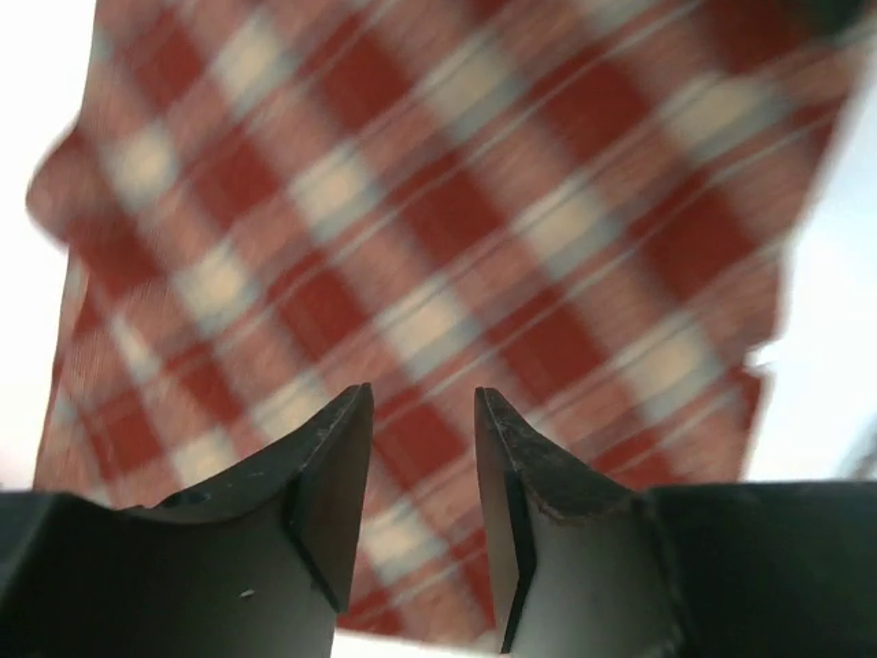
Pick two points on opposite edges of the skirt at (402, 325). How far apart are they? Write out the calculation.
True size ≈ 41.0 cm
Endpoints: (59, 325), (776, 325)
Size in pixels = 776 - 59 = 717 px
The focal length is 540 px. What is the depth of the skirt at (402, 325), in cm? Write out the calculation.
Distance from the camera = focal length · true size / size in pixels = 540 · 41.0 / 717 = 30.9 cm
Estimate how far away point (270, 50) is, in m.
0.290
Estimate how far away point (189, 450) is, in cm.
32.4
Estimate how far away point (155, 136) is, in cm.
30.8
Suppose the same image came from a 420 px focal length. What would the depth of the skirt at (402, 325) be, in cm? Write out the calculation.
Distance from the camera = focal length · true size / size in pixels = 420 · 41.0 / 717 = 24.0 cm
